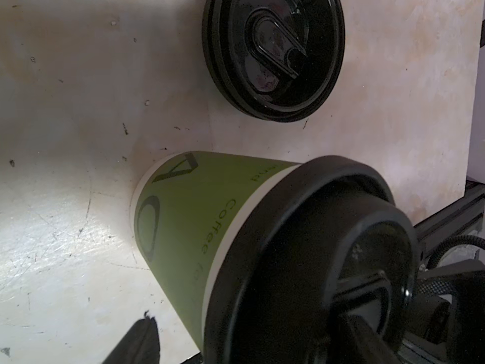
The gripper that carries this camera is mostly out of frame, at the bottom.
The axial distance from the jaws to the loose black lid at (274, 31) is 150 millimeters.
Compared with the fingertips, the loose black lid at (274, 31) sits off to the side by 19 millimeters to the right.
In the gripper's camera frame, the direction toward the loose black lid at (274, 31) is up.
